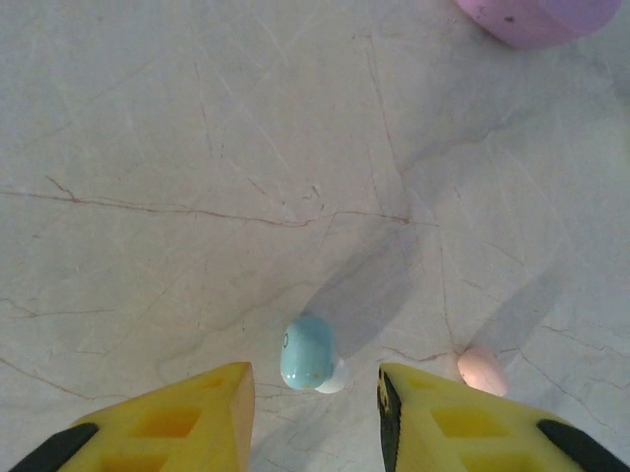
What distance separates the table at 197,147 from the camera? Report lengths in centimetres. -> Roughly 10.0 centimetres from the viewpoint.
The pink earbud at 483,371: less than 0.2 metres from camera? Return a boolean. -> True
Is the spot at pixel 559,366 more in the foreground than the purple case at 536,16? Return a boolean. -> False
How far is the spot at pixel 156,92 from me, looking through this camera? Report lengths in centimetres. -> The spot at pixel 156,92 sits about 9.5 centimetres away.
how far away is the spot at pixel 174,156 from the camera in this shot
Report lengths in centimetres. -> The depth is 9.9 centimetres.
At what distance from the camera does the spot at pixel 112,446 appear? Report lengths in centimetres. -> About 5.8 centimetres from the camera.
